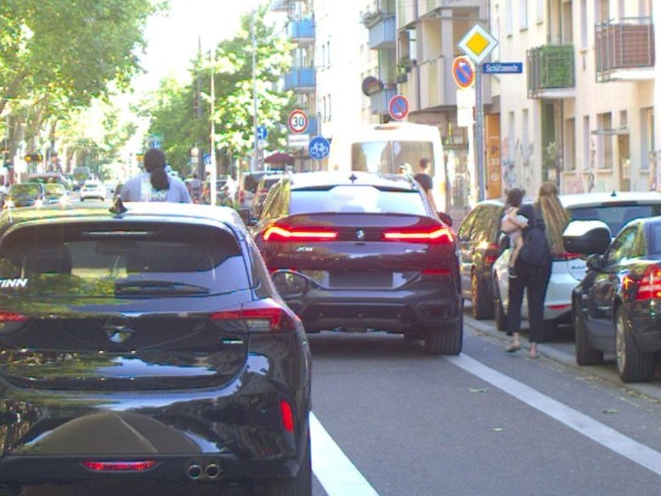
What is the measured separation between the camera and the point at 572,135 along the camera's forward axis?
74.9 meters

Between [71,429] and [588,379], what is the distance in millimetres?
12169

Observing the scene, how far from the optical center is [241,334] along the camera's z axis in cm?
1236

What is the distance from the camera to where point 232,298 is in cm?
1245

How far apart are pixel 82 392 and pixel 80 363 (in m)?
0.24

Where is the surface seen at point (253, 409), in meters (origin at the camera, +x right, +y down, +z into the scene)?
(-0.32, 0.67, 12.34)

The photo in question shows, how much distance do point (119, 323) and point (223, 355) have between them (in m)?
0.48

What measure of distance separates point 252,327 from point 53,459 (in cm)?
99

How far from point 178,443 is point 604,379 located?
12.3 m

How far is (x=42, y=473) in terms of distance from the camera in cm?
1220

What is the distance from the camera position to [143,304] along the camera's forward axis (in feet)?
40.6

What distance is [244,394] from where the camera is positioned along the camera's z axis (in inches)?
487

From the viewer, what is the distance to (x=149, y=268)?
12.6 metres

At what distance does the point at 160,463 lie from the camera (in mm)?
12178

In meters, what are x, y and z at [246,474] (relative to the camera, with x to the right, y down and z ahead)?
(-0.36, 0.95, 12.52)

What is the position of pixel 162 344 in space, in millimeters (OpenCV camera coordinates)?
(-700, 399, 12303)

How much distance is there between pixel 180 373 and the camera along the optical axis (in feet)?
40.1
